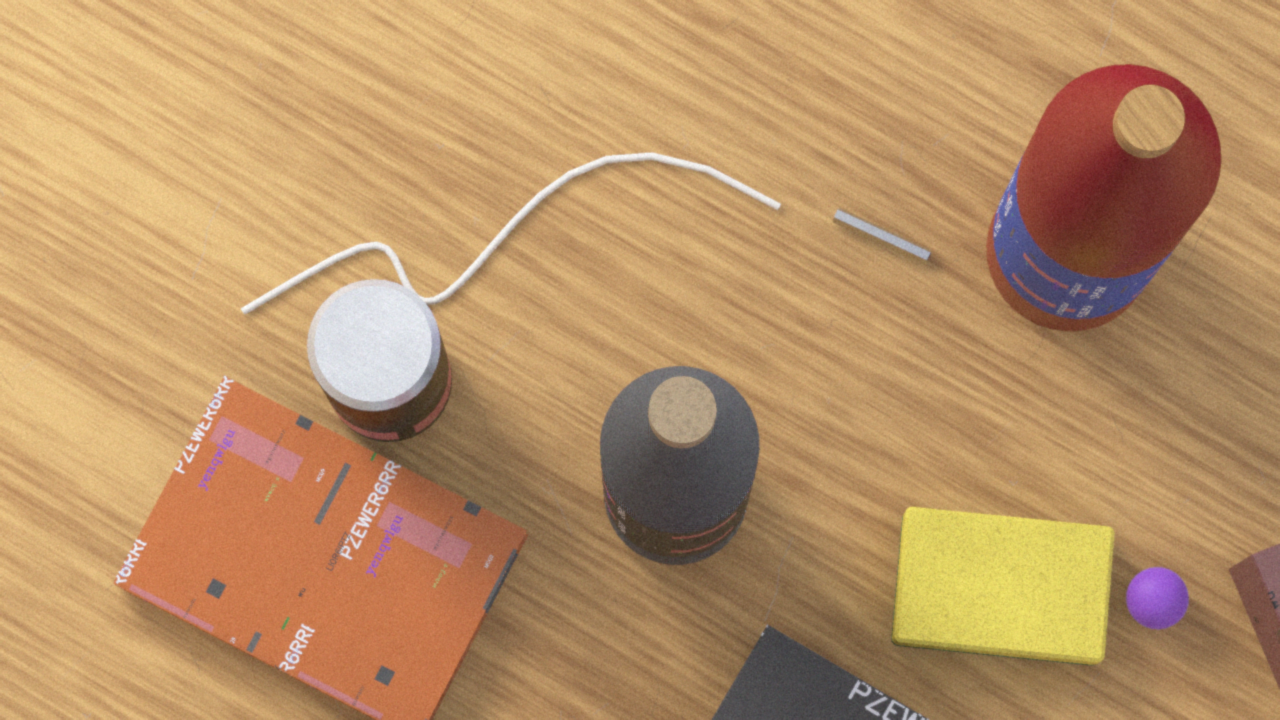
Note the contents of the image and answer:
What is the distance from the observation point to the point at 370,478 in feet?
6.122

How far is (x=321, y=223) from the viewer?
1.910m

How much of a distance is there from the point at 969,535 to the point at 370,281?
33.8cm

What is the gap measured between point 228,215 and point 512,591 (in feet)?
0.826

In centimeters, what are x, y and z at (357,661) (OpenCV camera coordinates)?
(-14.6, 15.5, 185.1)

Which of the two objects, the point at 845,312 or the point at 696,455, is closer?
the point at 696,455

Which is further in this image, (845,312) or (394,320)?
(845,312)

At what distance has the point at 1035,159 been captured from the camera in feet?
5.500

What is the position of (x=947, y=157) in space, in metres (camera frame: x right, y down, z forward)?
(0.164, -0.108, 1.916)

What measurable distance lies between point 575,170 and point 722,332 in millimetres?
117

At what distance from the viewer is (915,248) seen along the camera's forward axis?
6.233ft

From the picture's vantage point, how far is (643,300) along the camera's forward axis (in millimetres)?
1903

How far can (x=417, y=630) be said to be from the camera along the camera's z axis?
1.853 m

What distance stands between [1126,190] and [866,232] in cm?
28.2

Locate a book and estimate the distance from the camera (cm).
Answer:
(321, 557), 185.9 cm

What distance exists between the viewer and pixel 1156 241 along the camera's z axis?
1.670 meters

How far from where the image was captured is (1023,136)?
1917 millimetres

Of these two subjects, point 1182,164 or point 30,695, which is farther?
point 30,695
